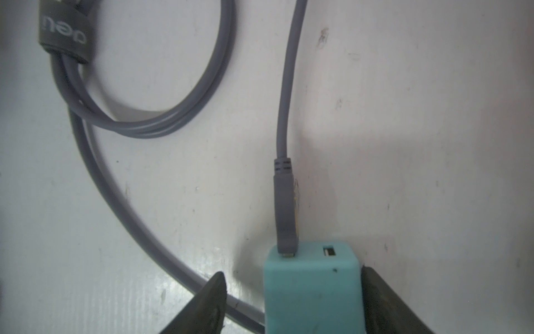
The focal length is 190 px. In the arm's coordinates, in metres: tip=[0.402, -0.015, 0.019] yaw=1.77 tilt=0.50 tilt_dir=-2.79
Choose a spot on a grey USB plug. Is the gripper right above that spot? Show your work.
Grey USB plug: pixel (284, 202)
Going straight down, the gripper lands at: (287, 281)
Offset right in the picture: about 0.000 m
Offset up in the picture: about 0.039 m
Picture right, in the arm's axes = (cos(yaw), sin(yaw)) = (cos(1.77), sin(1.77)) = (-0.198, 0.980)
Picture up, in the arm's axes = (-sin(yaw), cos(yaw)) = (-0.980, -0.198)
Move = offset right * picture right + offset up * picture up = 0.000 * (-0.198, 0.980) + 0.039 * (-0.980, -0.198) = (-0.038, -0.008) m
Target = tip + move = (0.402, -0.015) + (-0.038, -0.008) = (0.364, -0.023) m
Length of the move = sqrt((-0.038)^2 + (-0.008)^2) = 0.039 m
Lined up (within 0.02 m)? 0.039 >= 0.02, so no
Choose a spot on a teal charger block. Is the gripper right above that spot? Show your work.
Teal charger block: pixel (312, 295)
Going straight down, the gripper lands at: (287, 281)
Offset right in the picture: about 0.011 m
Offset up in the picture: about 0.005 m, ignoring height (the point only appears below the landing spot because of the viewpoint)
Picture right, in the arm's axes = (cos(yaw), sin(yaw)) = (cos(1.77), sin(1.77)) = (-0.198, 0.980)
Picture up, in the arm's axes = (-sin(yaw), cos(yaw)) = (-0.980, -0.198)
Move = offset right * picture right + offset up * picture up = 0.011 * (-0.198, 0.980) + 0.005 * (-0.980, -0.198) = (-0.007, 0.010) m
Target = tip + move = (0.402, -0.015) + (-0.007, 0.010) = (0.395, -0.005) m
Length of the move = sqrt((-0.007)^2 + 0.010^2) = 0.012 m
Lined up (within 0.02 m)? 0.012 < 0.02, so yes
